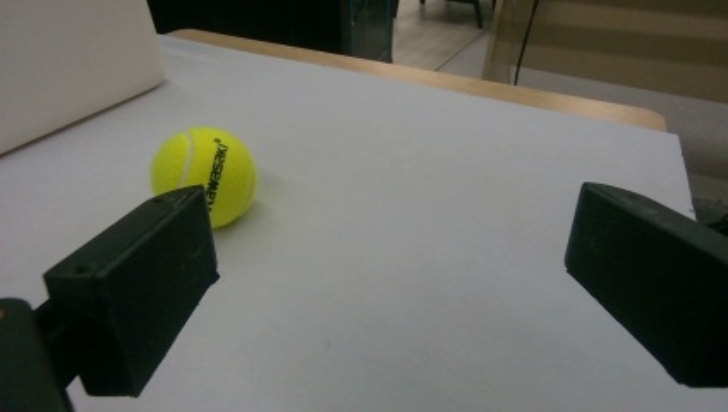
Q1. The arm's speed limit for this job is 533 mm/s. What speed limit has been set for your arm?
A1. My arm's speed limit is set to 533 mm/s.

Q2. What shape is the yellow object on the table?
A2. It is round, like a sphere.

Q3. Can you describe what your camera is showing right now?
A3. I see a white-covered table with a wooden edge and a yellow tennis ball lying on its left side. My two dark gripper fingers reach in from the left and right. A white object stands at the upper left, and part of a floor is visible beyond the table.

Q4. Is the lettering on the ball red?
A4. No, the lettering is black.

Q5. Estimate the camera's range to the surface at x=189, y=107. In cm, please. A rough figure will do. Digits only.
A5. 41

